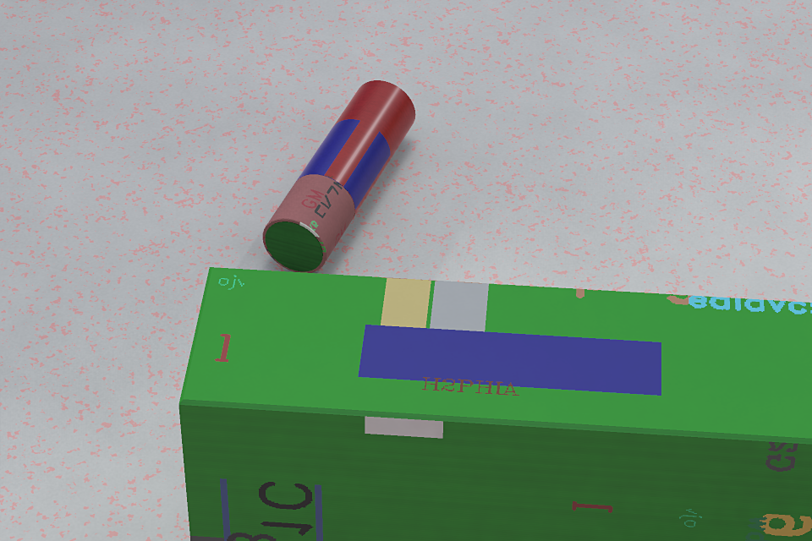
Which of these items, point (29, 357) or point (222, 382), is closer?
point (222, 382)

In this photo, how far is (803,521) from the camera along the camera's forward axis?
0.46 metres

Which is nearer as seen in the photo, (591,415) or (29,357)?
(591,415)

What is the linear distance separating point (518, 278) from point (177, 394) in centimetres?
9.7

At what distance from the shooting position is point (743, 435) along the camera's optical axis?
44.6 cm

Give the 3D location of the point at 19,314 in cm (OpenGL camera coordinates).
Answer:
(-10.0, -1.1, -59.7)

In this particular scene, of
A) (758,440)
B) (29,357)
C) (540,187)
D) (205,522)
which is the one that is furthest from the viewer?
(540,187)

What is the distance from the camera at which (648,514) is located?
46.2 centimetres

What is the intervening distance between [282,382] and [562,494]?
2.37 inches

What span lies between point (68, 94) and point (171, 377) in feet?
0.41

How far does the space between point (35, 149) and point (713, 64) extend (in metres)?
0.20

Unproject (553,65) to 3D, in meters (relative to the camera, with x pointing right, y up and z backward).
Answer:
(0.044, 0.060, -0.679)

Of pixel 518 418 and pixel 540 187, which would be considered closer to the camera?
pixel 518 418

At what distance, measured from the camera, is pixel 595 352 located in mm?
463

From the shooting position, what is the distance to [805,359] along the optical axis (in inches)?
18.17

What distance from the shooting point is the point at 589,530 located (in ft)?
1.53

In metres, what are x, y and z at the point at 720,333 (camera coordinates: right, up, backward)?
(0.064, -0.013, -0.467)

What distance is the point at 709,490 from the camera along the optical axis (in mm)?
456

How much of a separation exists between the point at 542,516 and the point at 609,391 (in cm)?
3.0

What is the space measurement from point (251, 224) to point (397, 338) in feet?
0.54

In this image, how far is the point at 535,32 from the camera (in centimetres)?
69.1

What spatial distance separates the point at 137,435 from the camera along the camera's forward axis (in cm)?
56.4

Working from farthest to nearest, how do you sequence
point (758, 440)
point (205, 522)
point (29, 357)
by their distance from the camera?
1. point (29, 357)
2. point (205, 522)
3. point (758, 440)
